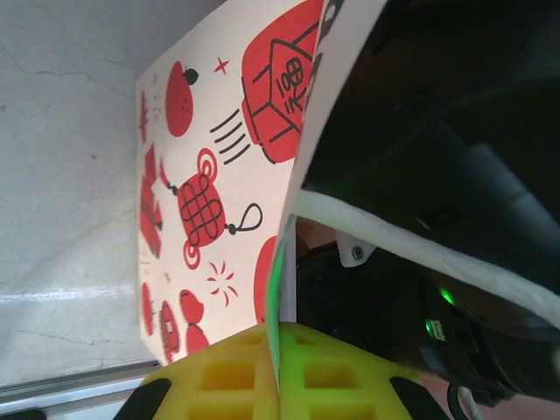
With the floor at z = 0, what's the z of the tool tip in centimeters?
22.2
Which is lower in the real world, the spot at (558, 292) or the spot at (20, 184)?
spot at (20, 184)
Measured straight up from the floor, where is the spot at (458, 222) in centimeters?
26.1
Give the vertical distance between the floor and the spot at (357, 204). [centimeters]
24.6
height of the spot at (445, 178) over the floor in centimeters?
26.1
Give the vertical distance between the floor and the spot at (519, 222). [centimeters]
26.9
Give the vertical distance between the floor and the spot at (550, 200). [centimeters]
27.2
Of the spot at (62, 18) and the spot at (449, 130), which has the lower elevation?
spot at (62, 18)
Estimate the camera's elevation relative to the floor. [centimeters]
29.5
